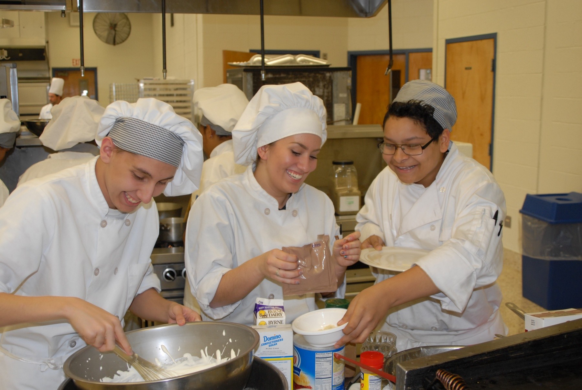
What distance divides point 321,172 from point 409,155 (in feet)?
5.61

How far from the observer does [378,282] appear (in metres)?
2.01

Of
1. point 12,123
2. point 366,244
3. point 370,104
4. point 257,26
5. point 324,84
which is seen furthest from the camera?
point 370,104

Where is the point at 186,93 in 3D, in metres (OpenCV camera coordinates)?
(-0.79, -0.77, 3.87)

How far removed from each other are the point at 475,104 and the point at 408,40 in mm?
2752

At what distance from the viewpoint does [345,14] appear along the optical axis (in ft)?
7.91

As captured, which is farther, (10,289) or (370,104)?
(370,104)

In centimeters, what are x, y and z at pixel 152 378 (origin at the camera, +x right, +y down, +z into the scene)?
(-31, 41, 115)

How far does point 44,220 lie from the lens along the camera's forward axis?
1.31 meters

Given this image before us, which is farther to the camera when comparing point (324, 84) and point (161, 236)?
point (324, 84)

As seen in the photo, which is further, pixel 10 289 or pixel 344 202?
pixel 344 202

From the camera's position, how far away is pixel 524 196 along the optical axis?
4957mm

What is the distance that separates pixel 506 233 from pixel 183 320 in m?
4.69

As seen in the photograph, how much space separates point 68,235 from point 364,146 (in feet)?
7.87

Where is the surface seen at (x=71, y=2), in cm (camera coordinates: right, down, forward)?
(-89, -79, 207)

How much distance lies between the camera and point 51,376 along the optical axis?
1.42 meters

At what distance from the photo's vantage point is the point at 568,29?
435cm

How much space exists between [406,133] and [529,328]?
72cm

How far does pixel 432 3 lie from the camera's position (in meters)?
8.00

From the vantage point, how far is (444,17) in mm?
6168

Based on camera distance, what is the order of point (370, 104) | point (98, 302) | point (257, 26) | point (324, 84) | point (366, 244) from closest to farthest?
point (98, 302)
point (366, 244)
point (324, 84)
point (257, 26)
point (370, 104)

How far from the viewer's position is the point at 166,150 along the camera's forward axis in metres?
1.37

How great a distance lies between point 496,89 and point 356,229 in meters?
3.95
